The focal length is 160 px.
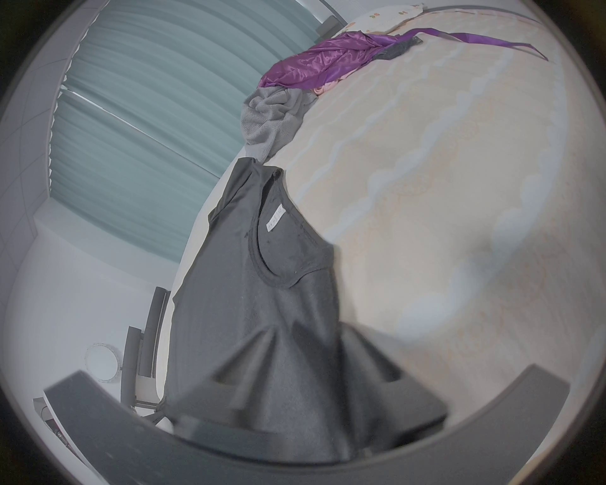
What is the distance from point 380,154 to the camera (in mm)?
114

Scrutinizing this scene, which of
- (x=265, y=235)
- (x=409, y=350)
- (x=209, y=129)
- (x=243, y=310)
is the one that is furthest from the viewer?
(x=209, y=129)

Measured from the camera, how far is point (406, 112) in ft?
0.358

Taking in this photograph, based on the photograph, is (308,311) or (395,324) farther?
(308,311)

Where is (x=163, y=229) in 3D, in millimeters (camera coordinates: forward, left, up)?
(1732, 1810, 172)

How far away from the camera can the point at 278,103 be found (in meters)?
0.281

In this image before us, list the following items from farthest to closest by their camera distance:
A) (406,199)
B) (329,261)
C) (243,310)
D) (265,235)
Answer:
(265,235), (243,310), (329,261), (406,199)

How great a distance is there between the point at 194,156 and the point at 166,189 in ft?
1.707

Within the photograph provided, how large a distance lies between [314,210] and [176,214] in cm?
215.4

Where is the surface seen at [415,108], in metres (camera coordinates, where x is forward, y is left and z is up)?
(0.102, -0.102, 0.120)

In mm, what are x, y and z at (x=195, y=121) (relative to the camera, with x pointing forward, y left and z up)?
(1062, 938, 1056)

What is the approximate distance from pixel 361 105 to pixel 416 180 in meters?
0.157

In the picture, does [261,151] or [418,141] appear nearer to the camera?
[418,141]

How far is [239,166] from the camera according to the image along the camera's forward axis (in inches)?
12.88

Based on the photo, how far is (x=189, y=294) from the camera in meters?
0.361

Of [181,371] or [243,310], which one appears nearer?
[243,310]

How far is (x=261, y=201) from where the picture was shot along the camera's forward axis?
0.768 ft

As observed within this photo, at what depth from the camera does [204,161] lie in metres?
1.339

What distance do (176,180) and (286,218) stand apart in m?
1.867

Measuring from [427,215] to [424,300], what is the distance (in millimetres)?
45

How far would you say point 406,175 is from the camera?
9.2cm

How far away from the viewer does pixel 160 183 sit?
1332 millimetres

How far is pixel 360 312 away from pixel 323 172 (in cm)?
13.6
